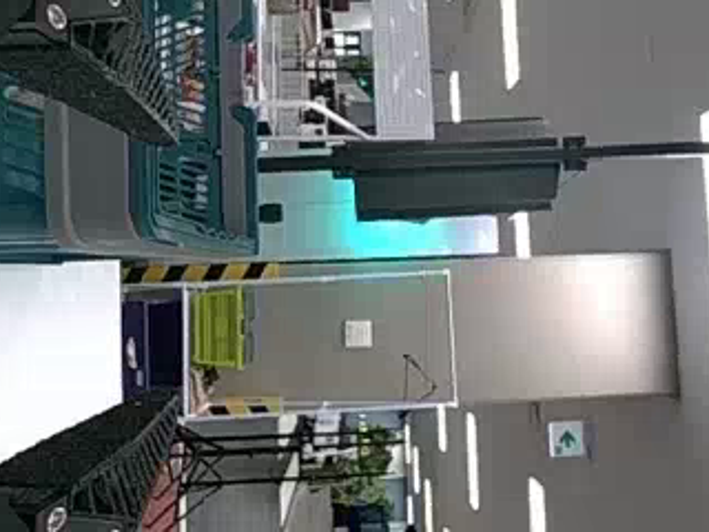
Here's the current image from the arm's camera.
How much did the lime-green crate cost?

Can't tell from the photo.

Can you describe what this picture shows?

A sideways view of an indoor space shows two black gripper fingers, a teal basket, a lime-green crate, a hanging clothes hanger, plants and ceiling lights.

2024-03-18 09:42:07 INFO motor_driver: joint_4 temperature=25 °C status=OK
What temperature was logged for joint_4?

The log gives a temperature of 25 °C for joint_4.

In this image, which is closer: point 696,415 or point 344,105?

point 696,415

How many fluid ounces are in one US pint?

16 US fluid ounces.

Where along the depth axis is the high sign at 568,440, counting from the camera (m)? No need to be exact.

3.2

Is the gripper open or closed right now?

The gripper is open, with its two black fingers spread wide apart.

